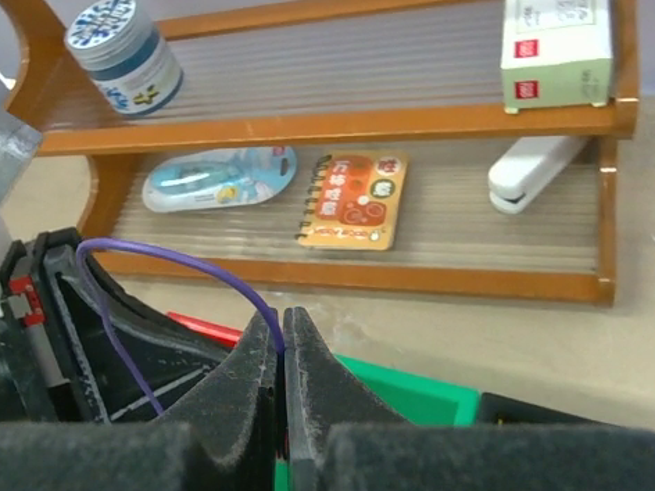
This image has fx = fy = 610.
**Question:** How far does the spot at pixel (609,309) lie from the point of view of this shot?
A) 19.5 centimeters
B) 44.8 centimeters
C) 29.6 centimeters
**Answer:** B

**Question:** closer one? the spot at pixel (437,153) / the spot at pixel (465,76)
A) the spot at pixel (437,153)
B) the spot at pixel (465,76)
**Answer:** B

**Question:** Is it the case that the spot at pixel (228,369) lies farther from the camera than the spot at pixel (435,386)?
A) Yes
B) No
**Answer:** B

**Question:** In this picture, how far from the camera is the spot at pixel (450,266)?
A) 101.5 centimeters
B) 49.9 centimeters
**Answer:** B

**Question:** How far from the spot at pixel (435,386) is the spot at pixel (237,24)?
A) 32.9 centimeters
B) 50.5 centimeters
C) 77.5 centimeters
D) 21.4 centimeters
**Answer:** A

